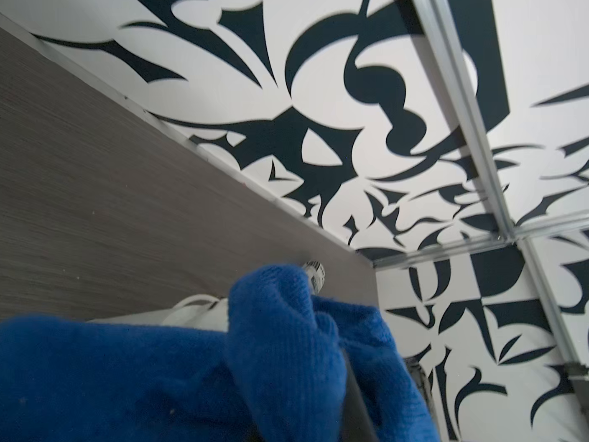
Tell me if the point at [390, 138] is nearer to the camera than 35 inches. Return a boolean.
True
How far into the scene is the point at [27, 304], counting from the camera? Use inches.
11 inches
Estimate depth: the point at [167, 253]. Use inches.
16 inches
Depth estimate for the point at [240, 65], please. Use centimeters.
39 centimeters
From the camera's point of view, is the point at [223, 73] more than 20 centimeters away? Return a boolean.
True
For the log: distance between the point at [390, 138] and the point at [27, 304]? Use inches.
21 inches
